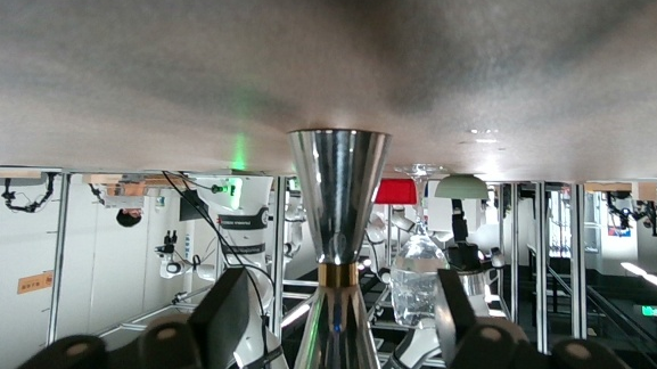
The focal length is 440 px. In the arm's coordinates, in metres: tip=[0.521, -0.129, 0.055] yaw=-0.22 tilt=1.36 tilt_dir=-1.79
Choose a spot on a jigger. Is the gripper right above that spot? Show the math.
Jigger: pixel (336, 256)
Spot straight below the gripper: (340, 267)
Offset right in the picture ≈ -0.001 m
Offset up in the picture ≈ 0.005 m
Picture right, in the arm's axes = (cos(yaw), sin(yaw)) = (cos(-0.22), sin(-0.22)) = (0.976, -0.218)
Picture up, in the arm's axes = (-sin(yaw), cos(yaw)) = (0.218, 0.976)
Move = offset right * picture right + offset up * picture up = -0.001 * (0.976, -0.218) + 0.005 * (0.218, 0.976) = (0.000, 0.005) m
Target = tip + move = (0.521, -0.129) + (0.000, 0.005) = (0.521, -0.124) m
Length of the move = sqrt(0.000^2 + 0.005^2) = 0.005 m
Lined up (within 0.02 m)? 0.005 < 0.02, so yes
